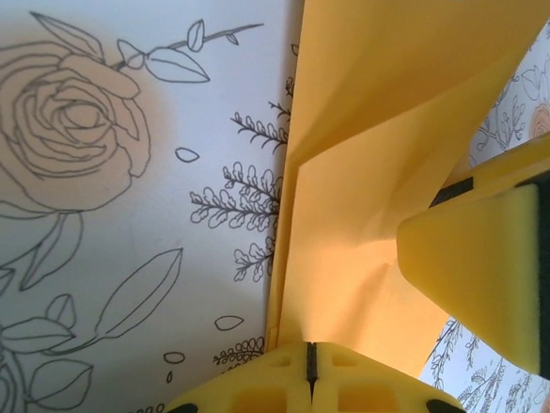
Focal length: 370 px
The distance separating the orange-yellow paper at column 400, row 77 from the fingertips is 8.3 cm.
